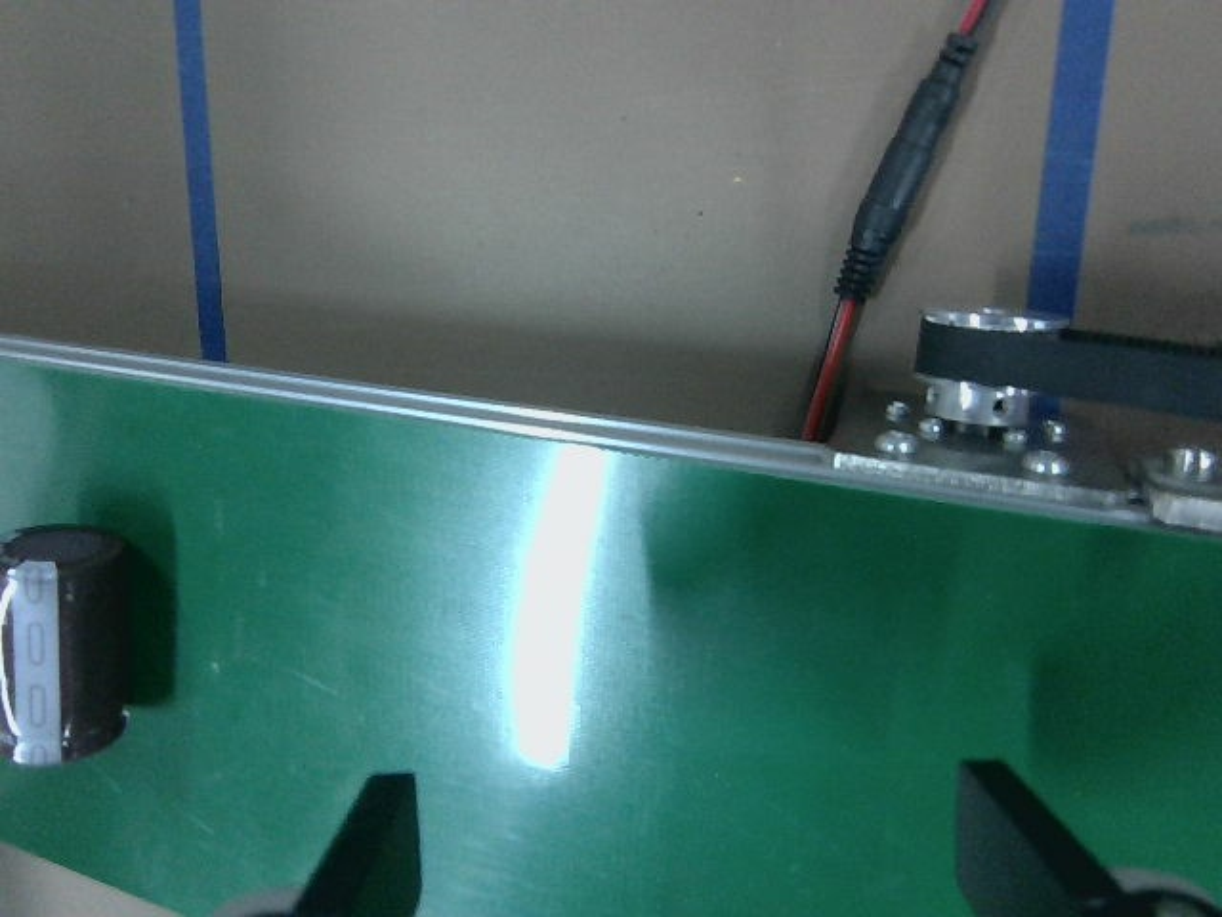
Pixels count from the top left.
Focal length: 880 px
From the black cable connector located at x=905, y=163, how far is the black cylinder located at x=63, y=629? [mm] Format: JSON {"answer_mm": 221}
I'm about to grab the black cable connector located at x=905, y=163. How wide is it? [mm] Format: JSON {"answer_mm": 11}
